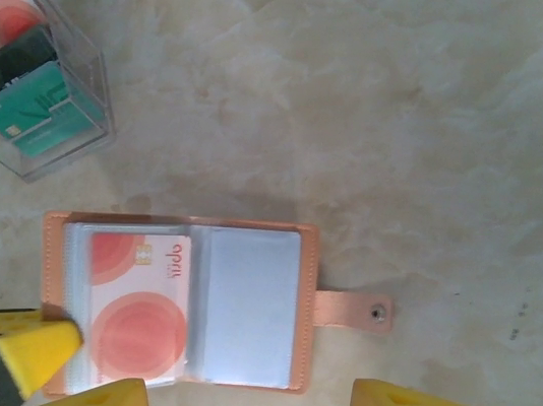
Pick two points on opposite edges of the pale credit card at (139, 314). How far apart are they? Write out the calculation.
True span ≈ 5.2 cm
Edges: (88, 312), (186, 317)
Apparent span = √((186 − 88)² + (317 − 312)²) = 98 px
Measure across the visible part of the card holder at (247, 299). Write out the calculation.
True span ≈ 19.5 cm
Edges: (42, 304), (390, 304)
Apparent span = 390 − 42 = 348 px
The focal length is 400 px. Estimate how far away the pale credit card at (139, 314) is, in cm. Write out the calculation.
Depth = focal length × true span ÷ apparent span = 400 × 5.2 ÷ 98 = 21.2 cm
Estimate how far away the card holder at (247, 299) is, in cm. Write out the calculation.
Depth = focal length × true span ÷ apparent span = 400 × 19.5 ÷ 348 = 22.4 cm
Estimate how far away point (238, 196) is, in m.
0.286
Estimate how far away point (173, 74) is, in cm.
32.8
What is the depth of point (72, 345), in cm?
21.0
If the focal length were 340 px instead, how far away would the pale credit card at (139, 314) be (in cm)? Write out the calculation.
Depth = focal length × true span ÷ apparent span = 340 × 5.2 ÷ 98 = 18.0 cm
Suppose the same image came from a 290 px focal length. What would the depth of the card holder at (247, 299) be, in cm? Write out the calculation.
Depth = focal length × true span ÷ apparent span = 290 × 19.5 ÷ 348 = 16.2 cm
